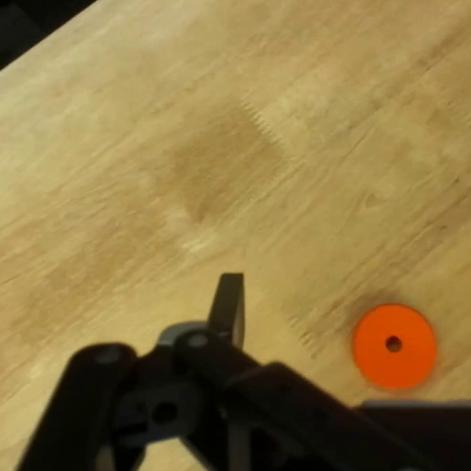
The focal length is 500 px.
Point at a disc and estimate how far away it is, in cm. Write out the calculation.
Location: (390, 366)
Endpoints: (351, 346), (437, 346)
Size in the image = 437 - 351 = 86 px
Physical size: about 3.8 cm
Depth = focal length * physical size / size in the image = 500 * 3.8 / 86 = 22.1 cm
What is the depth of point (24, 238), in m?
0.253
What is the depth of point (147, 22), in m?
0.271
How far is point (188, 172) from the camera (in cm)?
25.4
